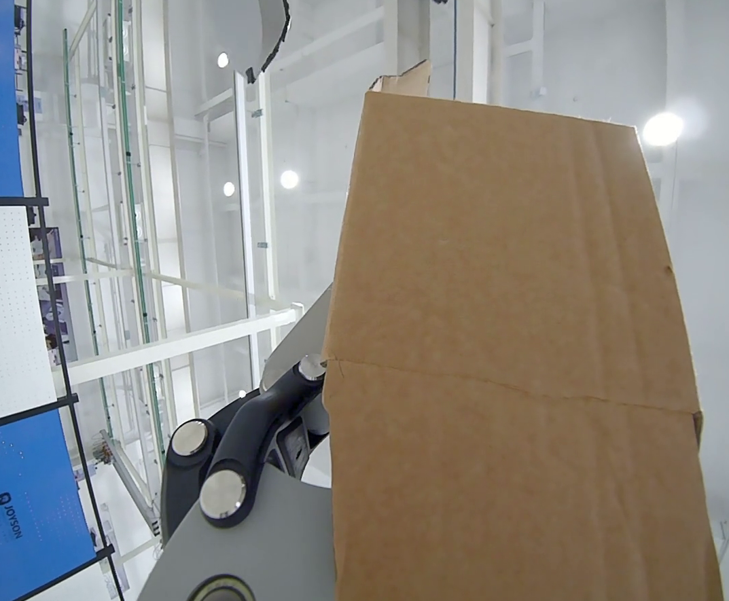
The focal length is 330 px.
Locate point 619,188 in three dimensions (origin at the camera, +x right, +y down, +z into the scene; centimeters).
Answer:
(6.2, -2.7, 7.6)

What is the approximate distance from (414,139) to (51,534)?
10.951 ft

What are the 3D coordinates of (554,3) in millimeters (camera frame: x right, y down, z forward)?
(1783, -2768, 2674)

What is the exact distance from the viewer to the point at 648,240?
0.234ft

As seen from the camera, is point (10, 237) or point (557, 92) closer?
point (10, 237)

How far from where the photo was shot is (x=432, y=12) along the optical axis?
11.278 ft

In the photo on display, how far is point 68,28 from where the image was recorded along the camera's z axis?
3367mm

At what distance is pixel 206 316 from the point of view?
4593mm

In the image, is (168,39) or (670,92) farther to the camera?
(168,39)

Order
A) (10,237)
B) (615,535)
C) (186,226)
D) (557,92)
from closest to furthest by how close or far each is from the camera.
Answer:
1. (615,535)
2. (10,237)
3. (557,92)
4. (186,226)

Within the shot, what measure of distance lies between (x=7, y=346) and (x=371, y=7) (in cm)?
469.2

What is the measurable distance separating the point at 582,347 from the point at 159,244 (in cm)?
514.5

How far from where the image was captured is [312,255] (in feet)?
15.389

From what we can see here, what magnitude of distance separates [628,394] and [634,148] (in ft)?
0.212

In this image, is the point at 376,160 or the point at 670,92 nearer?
the point at 376,160

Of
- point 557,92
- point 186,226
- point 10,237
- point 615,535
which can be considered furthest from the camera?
point 186,226

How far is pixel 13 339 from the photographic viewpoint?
1.959 m

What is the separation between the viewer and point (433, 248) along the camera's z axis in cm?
7.0

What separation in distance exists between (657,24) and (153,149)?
5426 millimetres

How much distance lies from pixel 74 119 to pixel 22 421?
3871 millimetres

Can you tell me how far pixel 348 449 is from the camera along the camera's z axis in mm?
55

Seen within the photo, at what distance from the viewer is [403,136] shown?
0.272 feet

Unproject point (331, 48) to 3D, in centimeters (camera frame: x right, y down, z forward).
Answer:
(-47.6, -326.5, 391.6)
